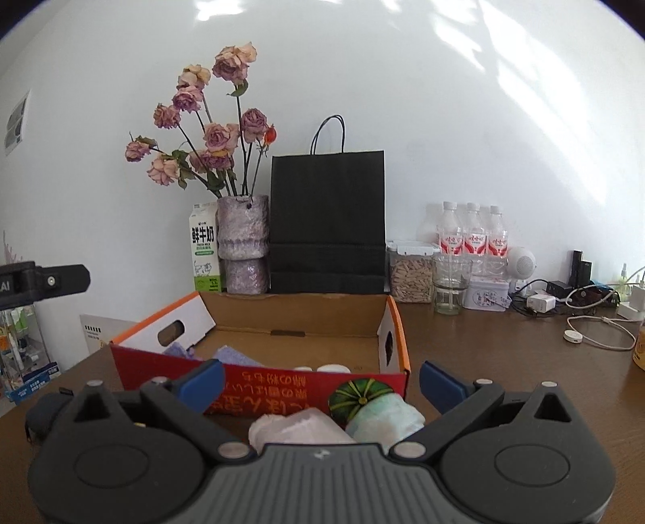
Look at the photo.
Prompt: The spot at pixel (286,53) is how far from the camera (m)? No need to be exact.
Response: around 0.63 m

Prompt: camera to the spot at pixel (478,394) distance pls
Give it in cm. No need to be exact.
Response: around 8 cm

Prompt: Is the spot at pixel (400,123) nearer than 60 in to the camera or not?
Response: yes

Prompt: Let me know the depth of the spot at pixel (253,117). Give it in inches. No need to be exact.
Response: around 21 in

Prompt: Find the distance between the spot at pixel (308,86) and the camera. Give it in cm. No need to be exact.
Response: around 65 cm

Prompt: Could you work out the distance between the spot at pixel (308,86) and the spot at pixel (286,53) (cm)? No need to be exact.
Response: around 14 cm

